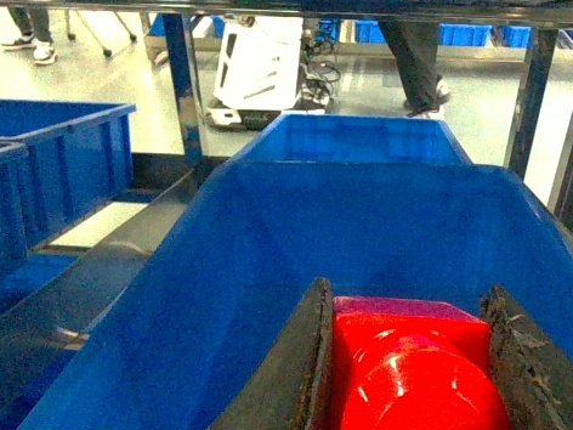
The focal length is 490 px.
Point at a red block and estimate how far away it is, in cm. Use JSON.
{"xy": [410, 395], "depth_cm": 7.0}
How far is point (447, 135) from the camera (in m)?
0.874
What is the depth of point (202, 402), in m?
0.426
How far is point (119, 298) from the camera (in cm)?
31.4
